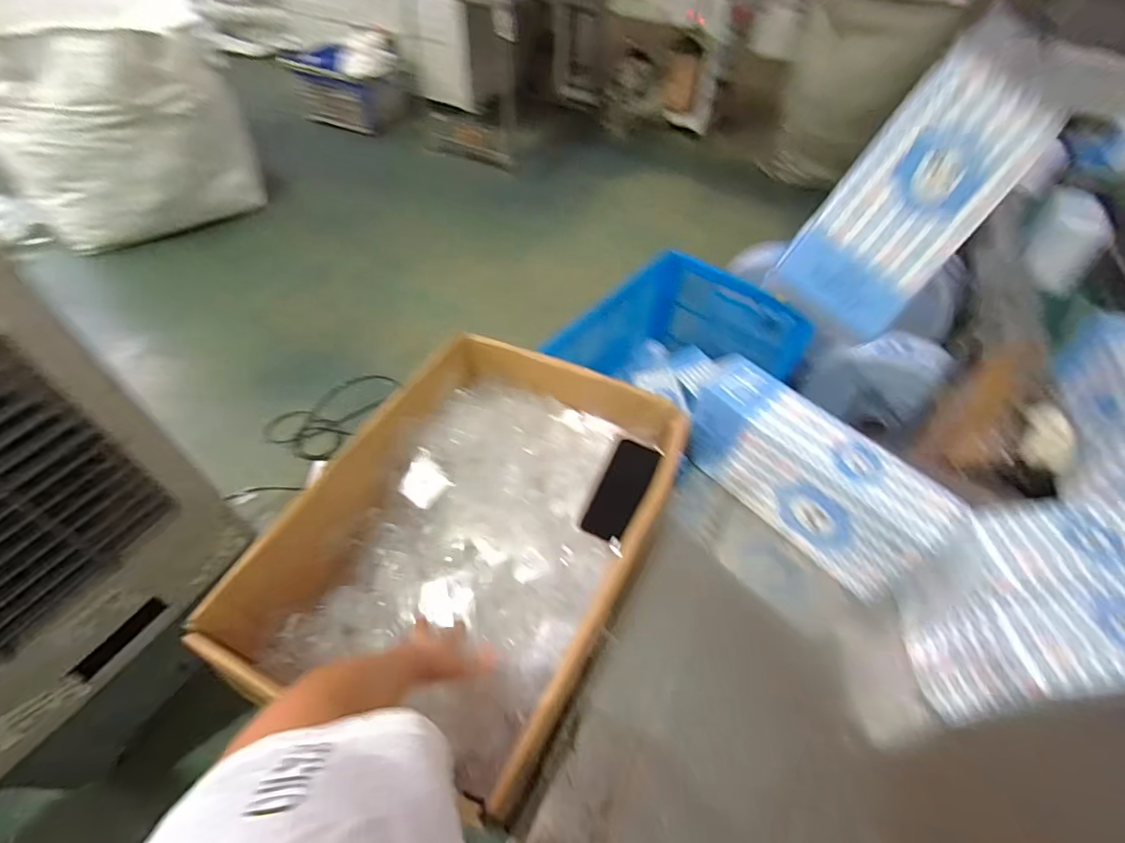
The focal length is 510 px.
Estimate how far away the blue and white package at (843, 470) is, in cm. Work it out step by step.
Endpoints: (697, 390), (923, 560)
Real span ~ 37.6 cm
Apparent span = sqrt((923 - 697)**2 + (560 - 390)**2) = 283 px
Depth = focal length * real span / apparent span = 510 * 37.6 / 283 = 67.8 cm
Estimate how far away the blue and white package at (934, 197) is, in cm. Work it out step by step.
Endpoints: (1036, 38), (803, 307)
Real span ~ 44.5 cm
Apparent span = sqrt((1036 - 803)**2 + (307 - 38)**2) = 356 px
Depth = focal length * real span / apparent span = 510 * 44.5 / 356 = 63.8 cm
